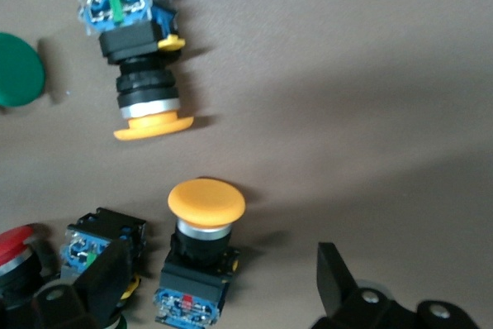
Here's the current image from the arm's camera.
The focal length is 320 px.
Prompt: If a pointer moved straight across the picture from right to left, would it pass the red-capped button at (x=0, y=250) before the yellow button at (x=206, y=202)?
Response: No

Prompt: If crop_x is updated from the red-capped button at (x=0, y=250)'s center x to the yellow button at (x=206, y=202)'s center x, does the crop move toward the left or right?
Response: Right

